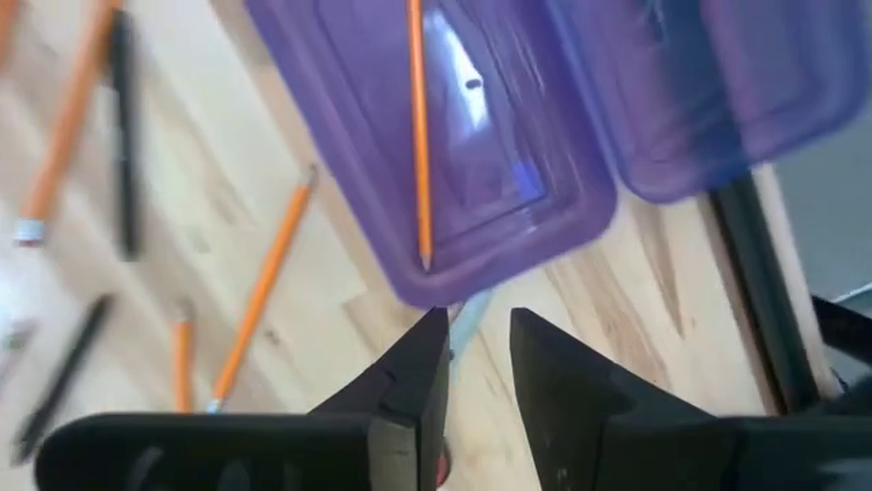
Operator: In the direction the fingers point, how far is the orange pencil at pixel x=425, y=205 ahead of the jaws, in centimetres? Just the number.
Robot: 16.7
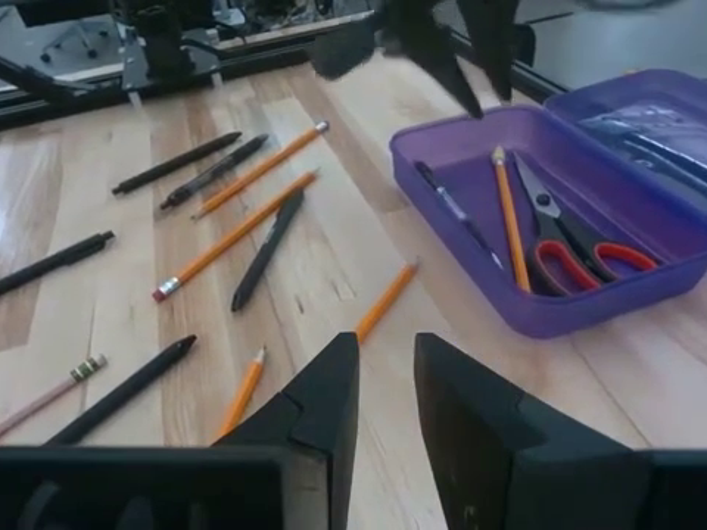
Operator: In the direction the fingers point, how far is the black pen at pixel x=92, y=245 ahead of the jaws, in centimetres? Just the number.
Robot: 26.9
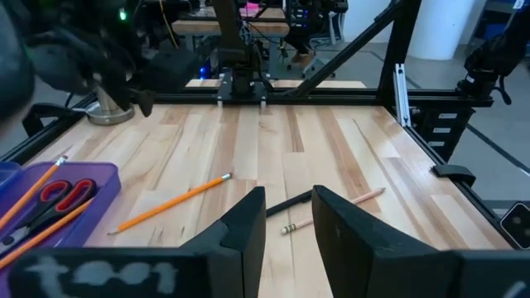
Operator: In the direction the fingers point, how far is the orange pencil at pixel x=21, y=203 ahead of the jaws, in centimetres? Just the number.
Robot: 20.9
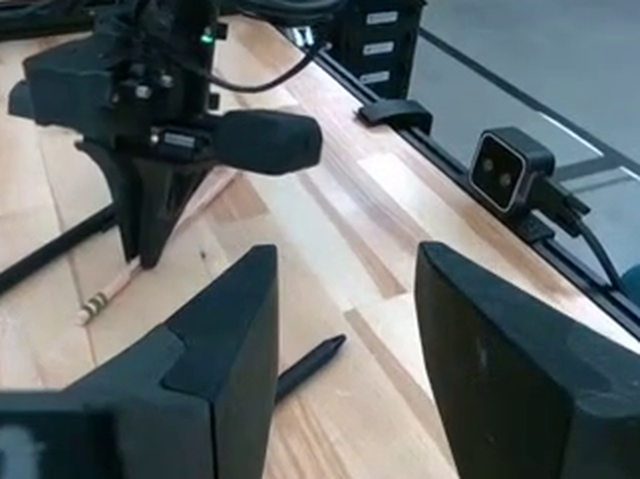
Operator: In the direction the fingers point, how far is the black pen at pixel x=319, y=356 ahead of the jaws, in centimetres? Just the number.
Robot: 18.2
